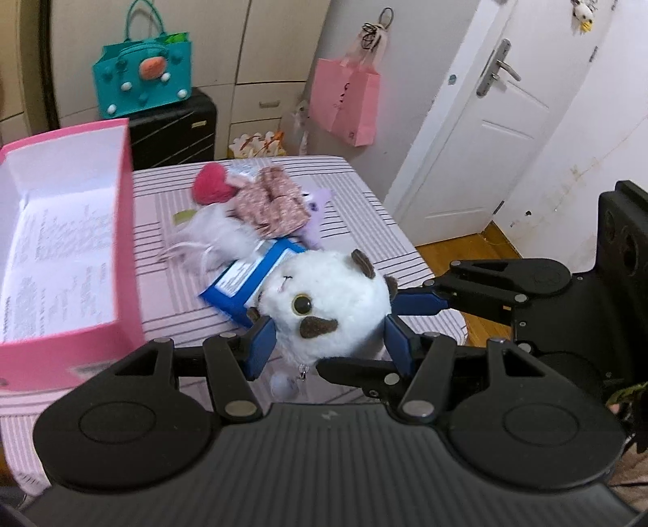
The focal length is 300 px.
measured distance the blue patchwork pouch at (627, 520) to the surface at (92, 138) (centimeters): Not in view
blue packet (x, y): (251, 284)
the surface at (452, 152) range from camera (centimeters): 97.6
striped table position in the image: (364, 194)
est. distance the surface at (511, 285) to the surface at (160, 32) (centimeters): 109.6
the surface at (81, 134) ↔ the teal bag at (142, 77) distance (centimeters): 51.3
